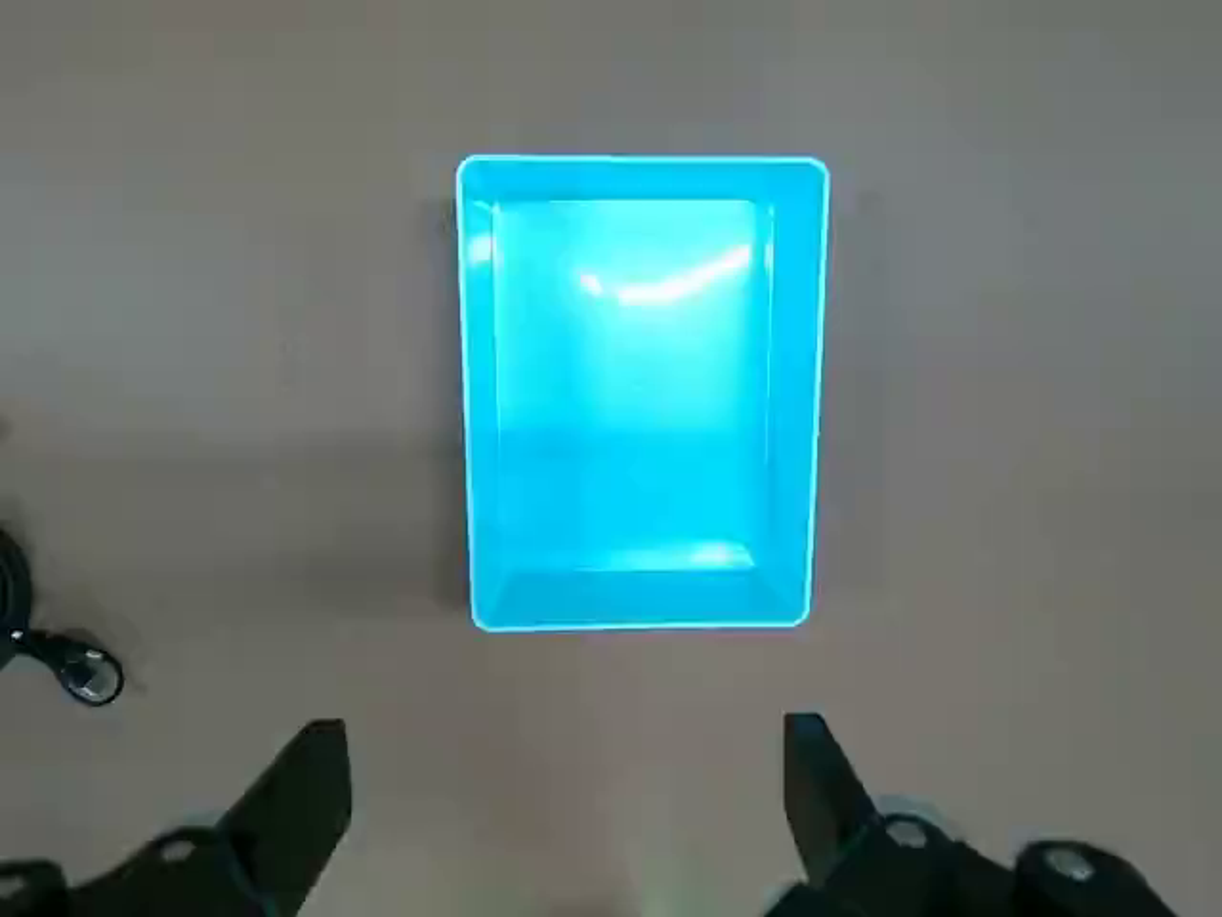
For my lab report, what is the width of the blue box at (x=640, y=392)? approximately 9.6 inches
